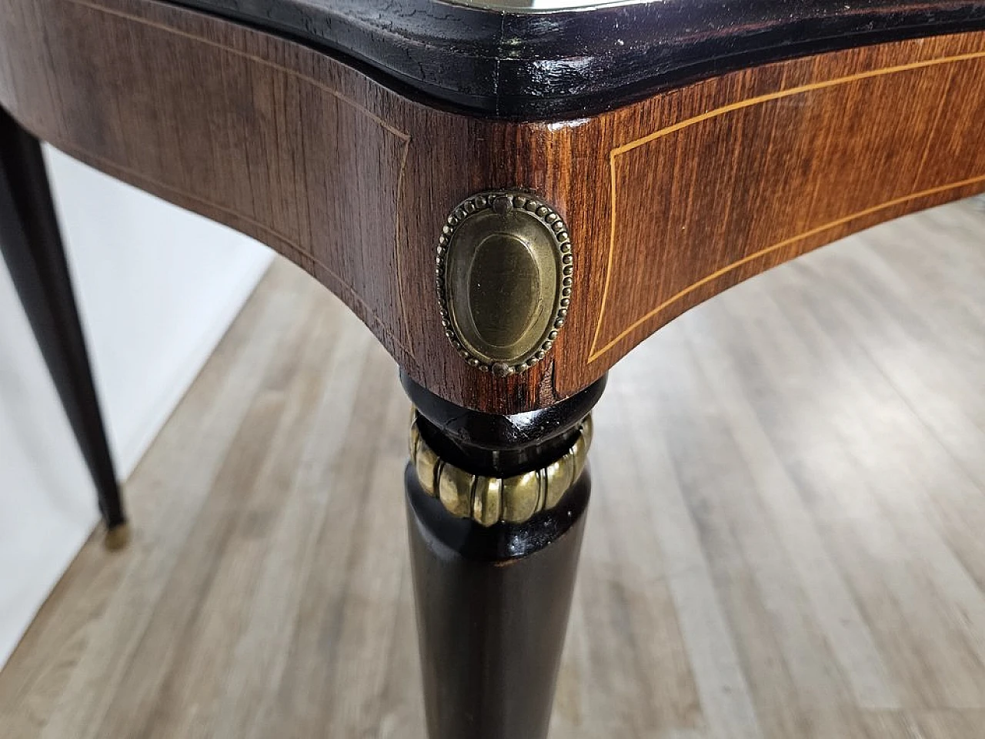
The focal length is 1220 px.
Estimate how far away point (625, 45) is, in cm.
36.4
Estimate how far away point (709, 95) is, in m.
0.404
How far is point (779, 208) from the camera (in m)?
0.465
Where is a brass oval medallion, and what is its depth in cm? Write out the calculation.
Location: (505, 279)
Endpoints: (502, 373), (505, 192)
Span in the image = sqrt((505 - 502)**2 + (373 - 192)**2) = 181 px
Physical span ~ 5.6 cm
Distance = focal length * physical span / span in the image = 1220 * 5.6 / 181 = 37.7 cm
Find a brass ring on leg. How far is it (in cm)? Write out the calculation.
Location: (499, 489)
Endpoints: (422, 484), (577, 478)
Span in the image = sqrt((577 - 422)**2 + (484 - 478)**2) = 155 px
Physical span ~ 5.7 cm
Distance = focal length * physical span / span in the image = 1220 * 5.7 / 155 = 44.9 cm
